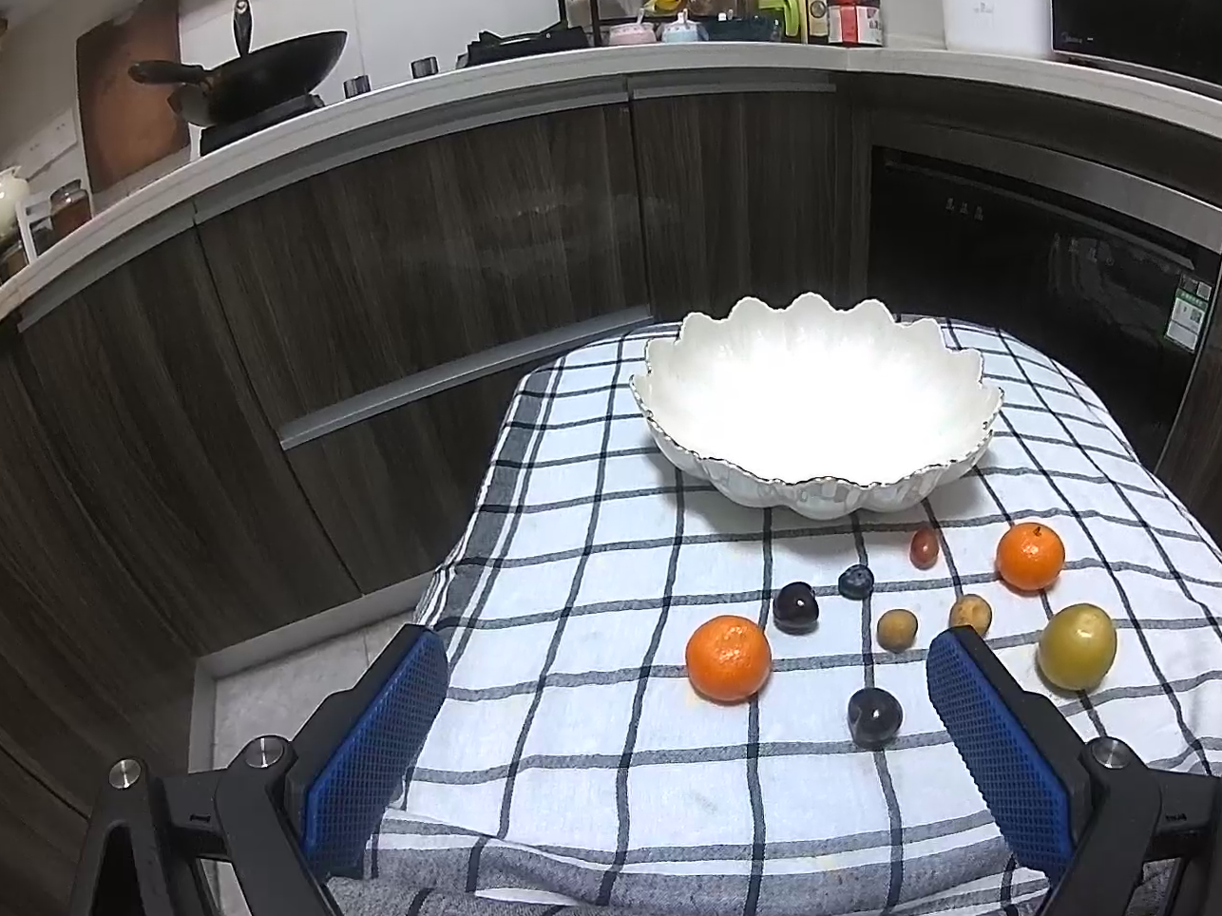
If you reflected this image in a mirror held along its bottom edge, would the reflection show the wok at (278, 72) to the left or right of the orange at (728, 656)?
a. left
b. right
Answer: a
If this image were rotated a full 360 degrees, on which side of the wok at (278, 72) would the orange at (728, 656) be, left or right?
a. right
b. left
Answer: a
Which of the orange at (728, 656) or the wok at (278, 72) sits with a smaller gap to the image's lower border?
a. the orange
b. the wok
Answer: a
